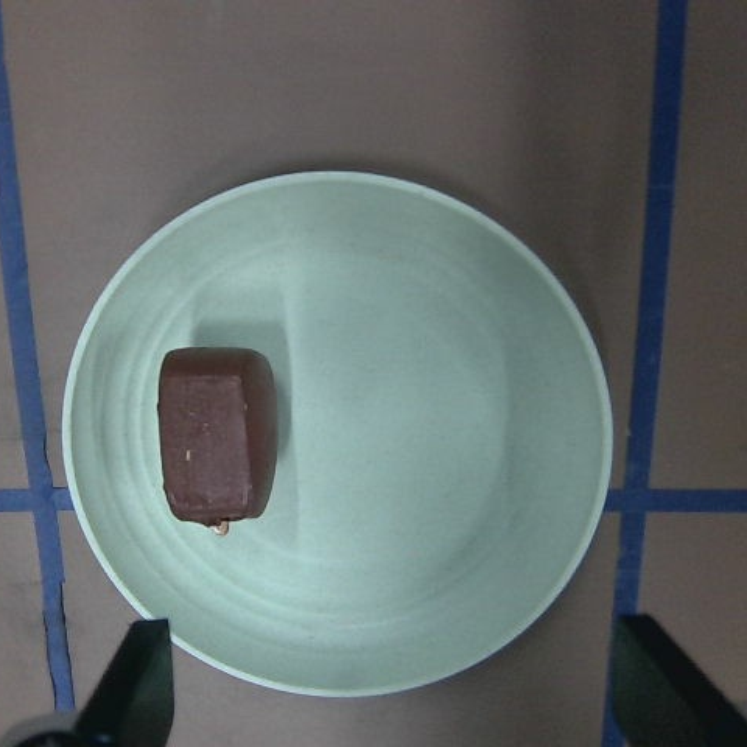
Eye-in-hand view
The gap between the jaw tips and the pale green plate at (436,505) is about 5.2 inches.
